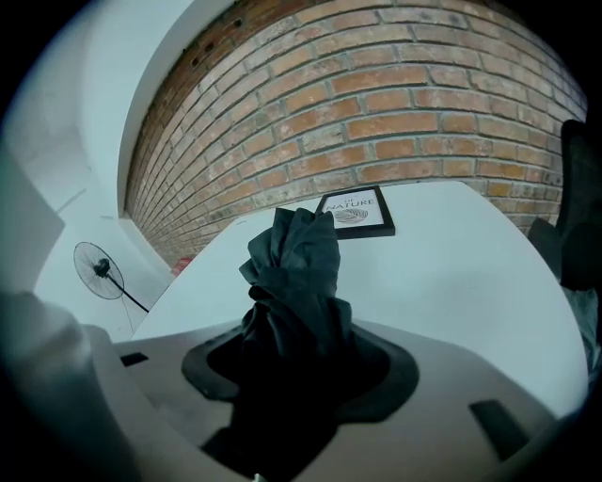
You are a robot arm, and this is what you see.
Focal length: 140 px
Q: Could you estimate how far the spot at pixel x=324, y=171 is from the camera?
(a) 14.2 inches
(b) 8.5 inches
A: (a)
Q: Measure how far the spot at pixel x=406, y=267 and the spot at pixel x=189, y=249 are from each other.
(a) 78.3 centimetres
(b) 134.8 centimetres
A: (b)
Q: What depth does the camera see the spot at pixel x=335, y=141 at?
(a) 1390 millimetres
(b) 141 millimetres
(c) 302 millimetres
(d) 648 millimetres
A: (c)
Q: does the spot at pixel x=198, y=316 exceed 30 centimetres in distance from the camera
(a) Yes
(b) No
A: (b)
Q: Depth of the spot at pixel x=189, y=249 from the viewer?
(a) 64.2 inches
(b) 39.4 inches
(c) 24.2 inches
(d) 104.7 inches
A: (b)
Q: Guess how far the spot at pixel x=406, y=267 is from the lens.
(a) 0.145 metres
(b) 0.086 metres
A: (a)
